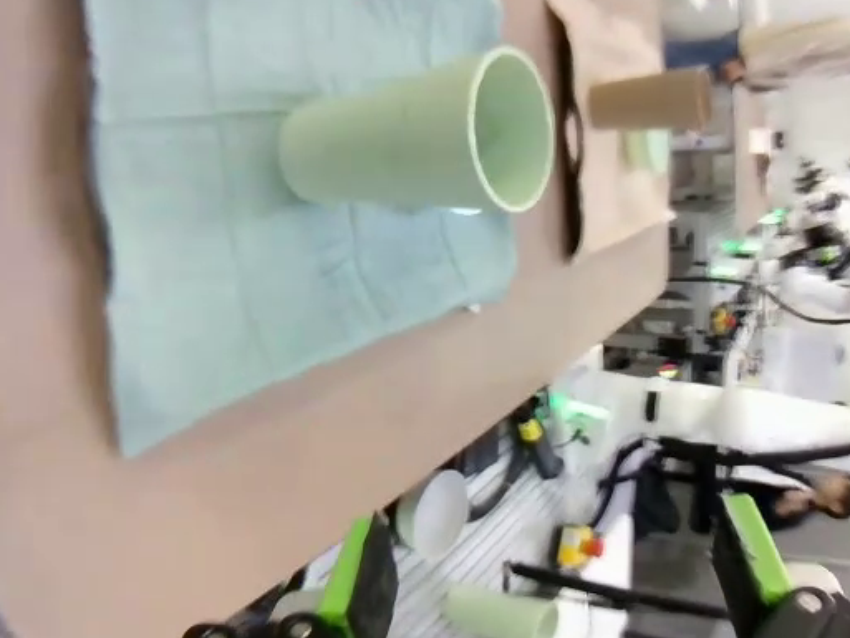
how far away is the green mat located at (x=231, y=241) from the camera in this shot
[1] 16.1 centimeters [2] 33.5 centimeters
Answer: 2
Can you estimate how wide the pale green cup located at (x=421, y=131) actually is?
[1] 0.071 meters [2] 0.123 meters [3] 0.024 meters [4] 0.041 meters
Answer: 1
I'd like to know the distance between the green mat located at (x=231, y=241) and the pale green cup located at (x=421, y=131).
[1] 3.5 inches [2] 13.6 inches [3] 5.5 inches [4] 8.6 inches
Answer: 3
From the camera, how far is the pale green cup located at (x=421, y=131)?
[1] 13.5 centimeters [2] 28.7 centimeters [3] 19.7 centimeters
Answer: 2
